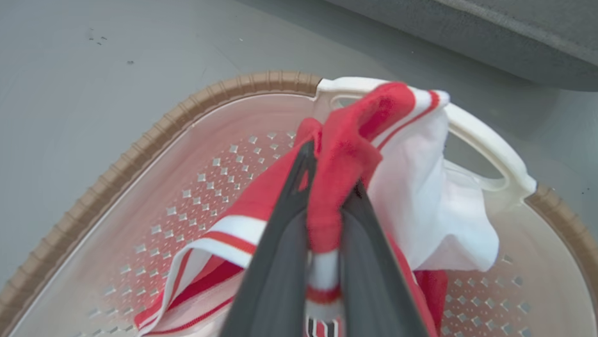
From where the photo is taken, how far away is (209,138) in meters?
0.164

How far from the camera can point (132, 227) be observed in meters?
0.156

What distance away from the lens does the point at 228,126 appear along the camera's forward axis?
167mm

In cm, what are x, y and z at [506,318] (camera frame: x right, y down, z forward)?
(12.2, 8.8, 18.4)

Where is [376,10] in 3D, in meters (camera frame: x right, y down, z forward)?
(0.074, -0.151, 0.282)

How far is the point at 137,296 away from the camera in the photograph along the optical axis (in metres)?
0.181

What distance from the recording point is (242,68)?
1.130 ft

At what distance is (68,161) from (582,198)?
20.02 inches

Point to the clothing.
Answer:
(346, 159)

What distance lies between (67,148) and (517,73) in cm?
44.7

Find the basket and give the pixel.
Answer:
(115,169)

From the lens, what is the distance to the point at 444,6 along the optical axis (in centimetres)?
23.3

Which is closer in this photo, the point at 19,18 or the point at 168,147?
the point at 168,147

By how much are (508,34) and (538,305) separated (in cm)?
19.3

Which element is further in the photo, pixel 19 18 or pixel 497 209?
pixel 19 18

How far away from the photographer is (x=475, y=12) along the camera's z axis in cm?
22.2

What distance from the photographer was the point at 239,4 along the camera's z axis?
0.373 meters

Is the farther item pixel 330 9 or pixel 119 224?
pixel 330 9

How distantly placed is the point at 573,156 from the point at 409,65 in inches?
7.65
